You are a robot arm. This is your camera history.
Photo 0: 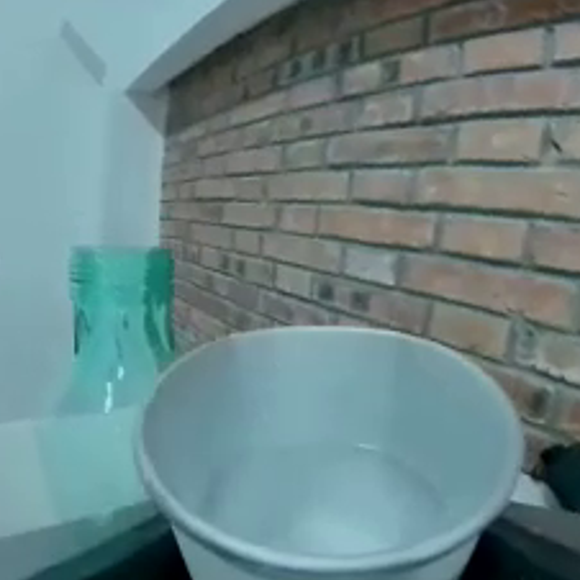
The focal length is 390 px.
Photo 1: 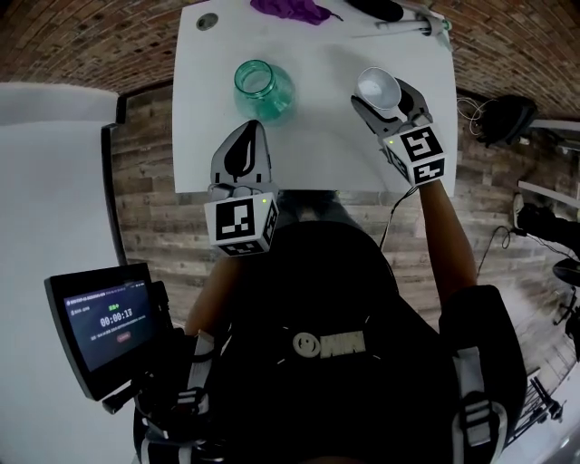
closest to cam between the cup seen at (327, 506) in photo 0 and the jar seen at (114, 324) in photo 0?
It's the cup.
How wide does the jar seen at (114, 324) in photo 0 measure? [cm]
About 5.9 centimeters across.
